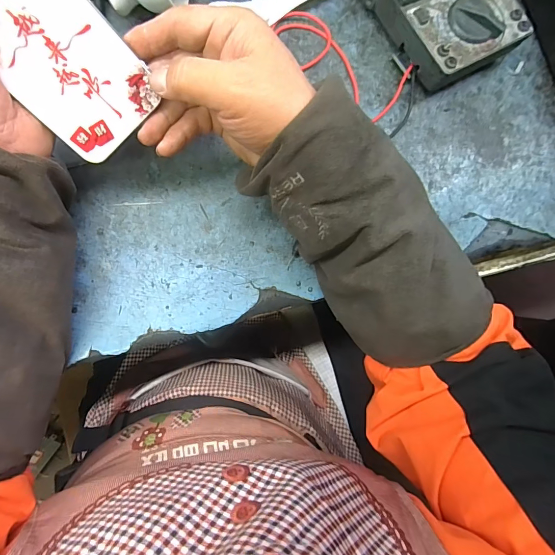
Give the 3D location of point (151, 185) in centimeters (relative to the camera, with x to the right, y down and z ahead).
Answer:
(-12.0, -8.6, 32.7)

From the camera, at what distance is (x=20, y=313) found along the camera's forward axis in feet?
0.767

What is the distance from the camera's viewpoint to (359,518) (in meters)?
0.237

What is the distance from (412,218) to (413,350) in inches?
4.10

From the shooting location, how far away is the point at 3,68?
8.16 inches

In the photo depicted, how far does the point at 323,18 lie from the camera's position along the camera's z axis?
1.235 feet

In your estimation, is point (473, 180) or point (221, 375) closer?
point (473, 180)

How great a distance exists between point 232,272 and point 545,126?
0.371 metres

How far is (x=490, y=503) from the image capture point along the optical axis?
0.252m

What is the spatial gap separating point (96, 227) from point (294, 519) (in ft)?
0.885

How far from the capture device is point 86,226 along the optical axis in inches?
12.24

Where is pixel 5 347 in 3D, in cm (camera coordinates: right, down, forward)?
(-18.4, 4.7, 22.6)

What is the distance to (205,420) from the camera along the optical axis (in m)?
0.359

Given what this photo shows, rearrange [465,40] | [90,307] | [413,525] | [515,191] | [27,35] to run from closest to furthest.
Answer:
[27,35] → [413,525] → [90,307] → [465,40] → [515,191]

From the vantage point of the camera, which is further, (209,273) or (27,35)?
(209,273)

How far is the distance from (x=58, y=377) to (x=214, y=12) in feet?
0.934

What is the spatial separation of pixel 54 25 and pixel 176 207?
160 millimetres

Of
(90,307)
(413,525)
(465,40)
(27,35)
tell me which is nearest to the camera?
(27,35)

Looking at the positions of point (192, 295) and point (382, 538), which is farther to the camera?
point (192, 295)

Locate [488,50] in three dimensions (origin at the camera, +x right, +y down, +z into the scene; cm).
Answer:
(19.4, -21.4, 36.6)

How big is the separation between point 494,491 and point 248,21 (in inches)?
13.08

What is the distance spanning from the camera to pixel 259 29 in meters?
0.222

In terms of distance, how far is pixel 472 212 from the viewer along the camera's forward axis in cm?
39.3
